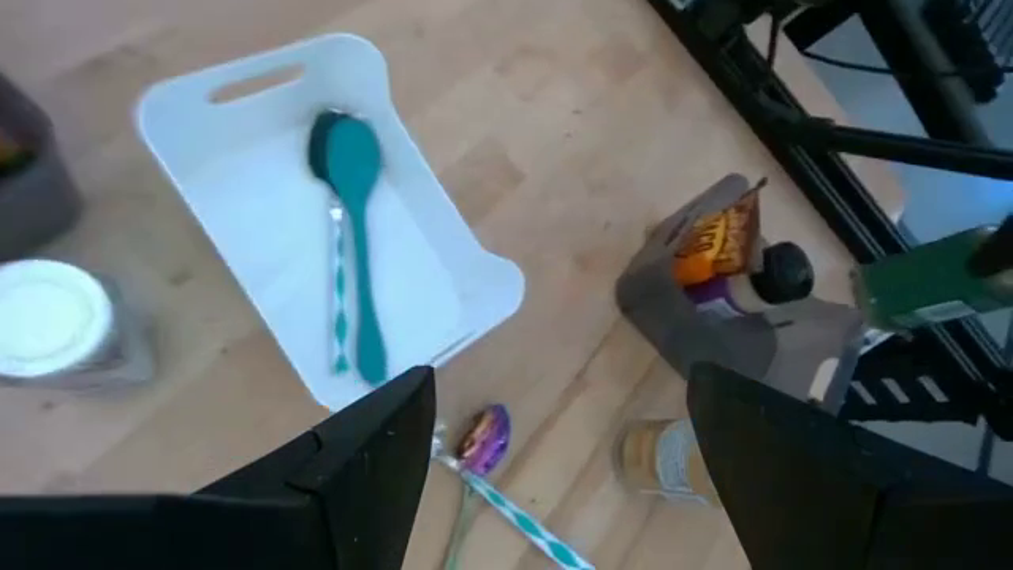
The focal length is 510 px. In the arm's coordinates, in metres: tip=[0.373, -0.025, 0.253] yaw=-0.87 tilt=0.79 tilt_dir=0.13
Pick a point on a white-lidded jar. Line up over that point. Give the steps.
White-lidded jar: pixel (56, 319)
Where the gripper would land: (336, 422)
Error right in the image ≈ -0.124 m
Error up in the image ≈ 0.031 m
Image right, in the arm's axes = (cos(yaw), sin(yaw)) = (cos(-0.87), sin(-0.87)) = (0.645, -0.764)
Image up, in the arm's axes = (-sin(yaw), cos(yaw)) = (0.764, 0.645)
Move = error right × image right + error up × image up = -0.124 × (0.645, -0.764) + 0.031 × (0.764, 0.645) = (-0.056, 0.115) m
Target = tip + move = (0.373, -0.025) + (-0.056, 0.115) = (0.317, 0.090) m
Length of the move = √((-0.056)² + 0.115²) = 0.128 m
Lined up to begin with (within 0.02 m)? 0.128 ≥ 0.02, so no
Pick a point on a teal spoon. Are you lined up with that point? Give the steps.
Teal spoon: pixel (361, 254)
Where the gripper would land: (336, 422)
Error right in the image ≈ 0.003 m
Error up in the image ≈ 0.110 m
Image right, in the arm's axes = (cos(yaw), sin(yaw)) = (cos(-0.87), sin(-0.87)) = (0.645, -0.764)
Image up, in the arm's axes = (-sin(yaw), cos(yaw)) = (0.764, 0.645)
Move = error right × image right + error up × image up = 0.003 × (0.645, -0.764) + 0.110 × (0.764, 0.645) = (0.086, 0.069) m
Target = tip + move = (0.373, -0.025) + (0.086, 0.069) = (0.459, 0.044) m
Length of the move = √(0.086² + 0.069²) = 0.110 m
Lined up (within 0.02 m)? 0.110 ≥ 0.02, so no
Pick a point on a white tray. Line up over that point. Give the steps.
White tray: pixel (239, 176)
Where the gripper would land: (336, 422)
Error right in the image ≈ -0.076 m
Error up in the image ≈ 0.152 m
Image right, in the arm's axes = (cos(yaw), sin(yaw)) = (cos(-0.87), sin(-0.87)) = (0.645, -0.764)
Image up, in the arm's axes = (-sin(yaw), cos(yaw)) = (0.764, 0.645)
Move = error right × image right + error up × image up = -0.076 × (0.645, -0.764) + 0.152 × (0.764, 0.645) = (0.067, 0.156) m
Target = tip + move = (0.373, -0.025) + (0.067, 0.156) = (0.440, 0.131) m
Length of the move = √(0.067² + 0.156²) = 0.170 m
Lined up to begin with (within 0.02 m)? 0.170 ≥ 0.02, so no
